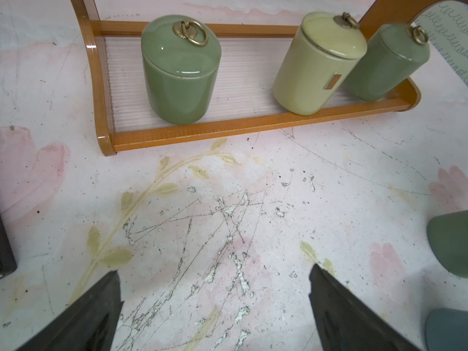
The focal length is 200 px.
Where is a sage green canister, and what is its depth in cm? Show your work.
Position in the image: (180, 46)
Edge pixels: (144, 73), (219, 64)
Apparent span = √((219 − 144)² + (73 − 64)²) = 76 px
True span ≈ 6.9 cm
Distance = focal length × true span / apparent span = 200 × 6.9 / 76 = 18.2 cm
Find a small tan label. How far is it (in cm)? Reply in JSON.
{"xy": [336, 77], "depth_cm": 22.5}
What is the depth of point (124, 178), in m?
0.221
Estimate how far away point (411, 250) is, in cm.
26.2
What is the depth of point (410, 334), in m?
0.221
